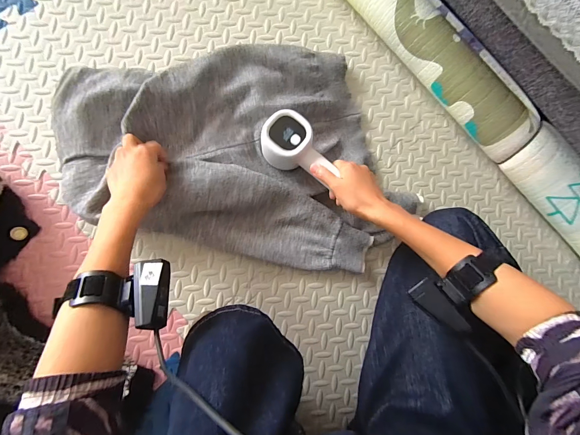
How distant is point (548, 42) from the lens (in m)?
0.406

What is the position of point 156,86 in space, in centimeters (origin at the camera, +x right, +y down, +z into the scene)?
(-19.3, -18.9, 43.7)

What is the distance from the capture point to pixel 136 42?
504mm

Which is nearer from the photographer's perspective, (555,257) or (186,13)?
(186,13)

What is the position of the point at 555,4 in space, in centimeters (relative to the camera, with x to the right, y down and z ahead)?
(32.4, -26.0, 36.9)

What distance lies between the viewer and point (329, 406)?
1.632ft

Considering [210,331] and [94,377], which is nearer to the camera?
[94,377]

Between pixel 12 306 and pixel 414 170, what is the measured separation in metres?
0.664

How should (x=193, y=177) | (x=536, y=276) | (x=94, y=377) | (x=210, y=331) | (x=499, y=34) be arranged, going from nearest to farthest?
(x=94, y=377), (x=210, y=331), (x=193, y=177), (x=499, y=34), (x=536, y=276)

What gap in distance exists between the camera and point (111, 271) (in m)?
0.314

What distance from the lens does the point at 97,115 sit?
0.453 metres

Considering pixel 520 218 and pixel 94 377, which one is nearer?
pixel 94 377

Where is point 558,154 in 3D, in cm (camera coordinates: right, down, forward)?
(46.3, -10.8, 52.1)

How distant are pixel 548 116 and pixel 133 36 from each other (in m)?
0.723

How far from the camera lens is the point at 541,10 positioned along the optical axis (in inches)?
15.03

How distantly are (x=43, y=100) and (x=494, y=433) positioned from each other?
0.788m

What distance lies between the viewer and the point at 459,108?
52.0 centimetres

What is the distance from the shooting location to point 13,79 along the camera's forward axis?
0.469 meters

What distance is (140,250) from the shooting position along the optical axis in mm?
476

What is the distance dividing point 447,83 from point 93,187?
23.16 inches

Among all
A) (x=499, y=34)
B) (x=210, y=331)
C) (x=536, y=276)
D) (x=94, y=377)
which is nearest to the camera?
(x=94, y=377)

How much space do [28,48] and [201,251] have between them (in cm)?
41.8

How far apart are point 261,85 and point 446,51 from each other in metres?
0.311
